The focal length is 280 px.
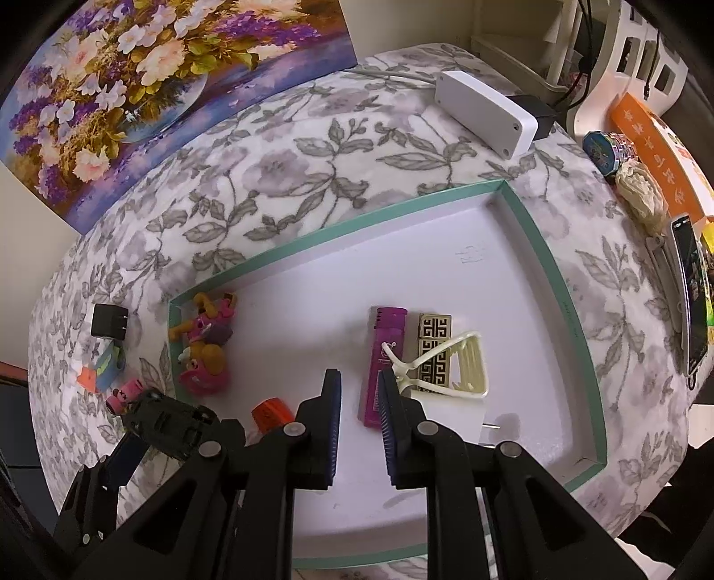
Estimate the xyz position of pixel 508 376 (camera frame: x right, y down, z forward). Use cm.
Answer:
(10.5, 4.8, 16.4)

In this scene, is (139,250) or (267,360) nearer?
(267,360)

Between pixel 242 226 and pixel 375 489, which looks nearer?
pixel 375 489

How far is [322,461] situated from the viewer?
0.224 feet

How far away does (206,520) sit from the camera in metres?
0.042

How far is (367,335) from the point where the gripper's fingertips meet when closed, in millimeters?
62

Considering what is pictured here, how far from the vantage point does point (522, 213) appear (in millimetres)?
166

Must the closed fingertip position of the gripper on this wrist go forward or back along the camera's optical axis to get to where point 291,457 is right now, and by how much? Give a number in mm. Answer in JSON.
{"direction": "back", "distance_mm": 61}

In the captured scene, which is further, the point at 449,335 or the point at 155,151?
the point at 155,151

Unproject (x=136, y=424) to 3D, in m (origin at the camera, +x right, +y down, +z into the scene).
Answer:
(-0.129, 0.069, 0.112)

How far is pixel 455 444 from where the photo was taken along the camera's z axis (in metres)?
0.067

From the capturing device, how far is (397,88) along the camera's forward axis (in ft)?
0.828

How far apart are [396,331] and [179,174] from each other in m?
0.343

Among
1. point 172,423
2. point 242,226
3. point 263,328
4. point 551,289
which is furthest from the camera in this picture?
point 242,226

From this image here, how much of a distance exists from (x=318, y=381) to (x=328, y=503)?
0.095 meters

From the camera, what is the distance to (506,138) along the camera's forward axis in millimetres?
188

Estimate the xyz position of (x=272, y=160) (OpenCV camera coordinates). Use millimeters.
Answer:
(-87, -154, 249)

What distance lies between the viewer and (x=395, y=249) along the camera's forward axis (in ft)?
0.656

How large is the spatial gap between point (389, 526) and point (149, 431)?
6.76 inches

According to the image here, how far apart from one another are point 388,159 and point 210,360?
0.737 feet

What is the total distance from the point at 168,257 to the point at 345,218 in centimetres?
19.9

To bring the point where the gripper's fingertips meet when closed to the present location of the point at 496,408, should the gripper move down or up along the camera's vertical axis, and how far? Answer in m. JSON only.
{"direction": "down", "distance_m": 0.033}

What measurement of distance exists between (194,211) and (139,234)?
0.292ft

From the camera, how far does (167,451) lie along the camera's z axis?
10.5 cm

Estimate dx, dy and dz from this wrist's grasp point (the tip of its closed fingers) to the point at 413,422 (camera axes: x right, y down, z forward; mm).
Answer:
(18, 1, -47)

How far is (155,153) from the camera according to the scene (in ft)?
0.948

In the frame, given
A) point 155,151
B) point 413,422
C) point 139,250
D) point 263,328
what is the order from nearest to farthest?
point 413,422
point 263,328
point 139,250
point 155,151
